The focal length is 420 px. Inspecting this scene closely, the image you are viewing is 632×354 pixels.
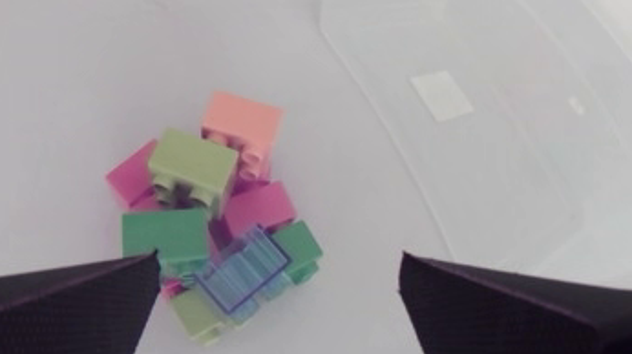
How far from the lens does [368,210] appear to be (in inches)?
9.26

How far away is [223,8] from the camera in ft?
0.935

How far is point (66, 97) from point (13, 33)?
0.289 ft

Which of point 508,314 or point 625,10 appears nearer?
point 508,314

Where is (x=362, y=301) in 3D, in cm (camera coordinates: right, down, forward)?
(2.5, 6.5, 21.0)

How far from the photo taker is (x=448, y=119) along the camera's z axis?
0.283 metres

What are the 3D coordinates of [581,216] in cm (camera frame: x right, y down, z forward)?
(20.8, 3.3, 27.6)

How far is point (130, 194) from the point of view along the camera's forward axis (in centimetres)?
17.6

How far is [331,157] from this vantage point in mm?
246

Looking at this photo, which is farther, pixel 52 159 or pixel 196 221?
pixel 52 159

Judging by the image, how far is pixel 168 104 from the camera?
0.777 feet

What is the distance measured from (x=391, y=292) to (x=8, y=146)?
238 mm

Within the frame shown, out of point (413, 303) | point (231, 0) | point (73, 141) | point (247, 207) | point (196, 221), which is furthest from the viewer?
point (231, 0)

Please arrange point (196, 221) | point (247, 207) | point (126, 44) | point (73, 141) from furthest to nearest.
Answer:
1. point (126, 44)
2. point (73, 141)
3. point (247, 207)
4. point (196, 221)

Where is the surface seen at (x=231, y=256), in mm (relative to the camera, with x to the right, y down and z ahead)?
(-30, 29, 145)

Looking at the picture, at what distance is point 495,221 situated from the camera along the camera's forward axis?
253mm

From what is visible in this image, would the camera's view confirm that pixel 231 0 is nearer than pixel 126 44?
No

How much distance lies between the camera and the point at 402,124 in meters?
0.270

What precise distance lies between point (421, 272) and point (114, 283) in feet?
0.224

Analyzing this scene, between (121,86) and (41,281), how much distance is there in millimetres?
205

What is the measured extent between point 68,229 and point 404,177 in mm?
195

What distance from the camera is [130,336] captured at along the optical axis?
3.36 inches

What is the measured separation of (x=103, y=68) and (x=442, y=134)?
0.760ft
